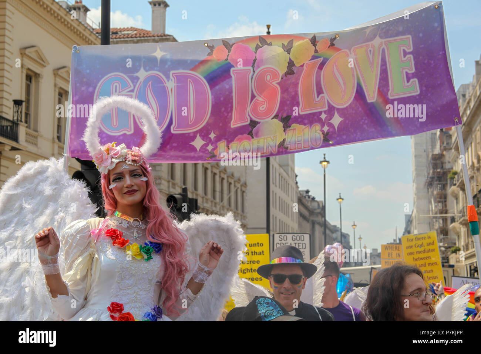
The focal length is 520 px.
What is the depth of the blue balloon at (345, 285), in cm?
835.2
